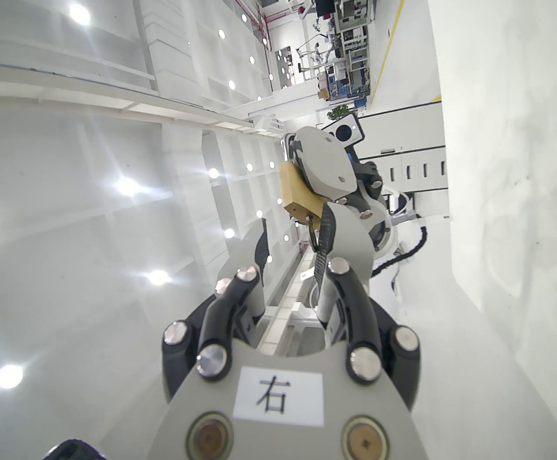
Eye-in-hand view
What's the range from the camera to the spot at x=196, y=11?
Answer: around 4889 millimeters
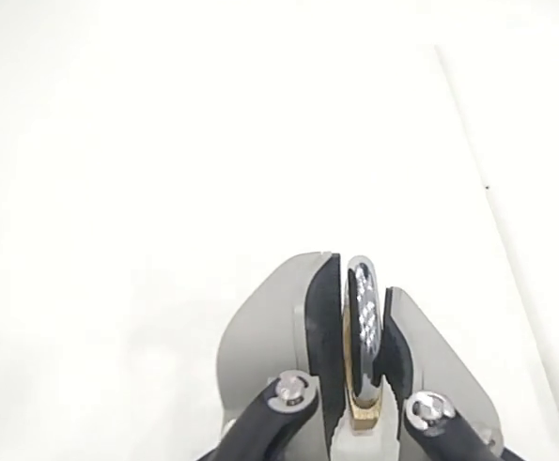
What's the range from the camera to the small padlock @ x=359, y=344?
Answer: around 107 millimeters
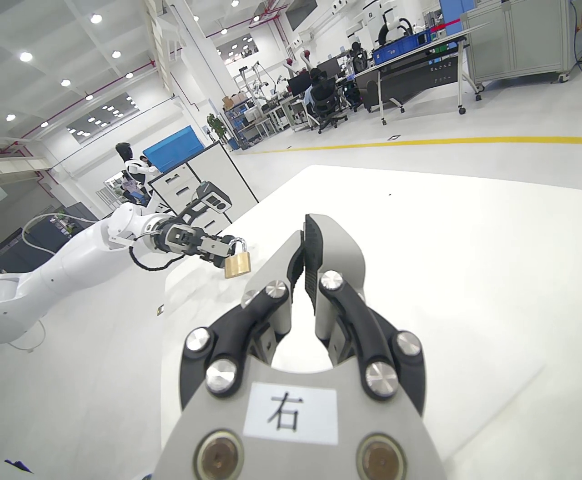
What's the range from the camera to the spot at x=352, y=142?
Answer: around 3027 millimeters
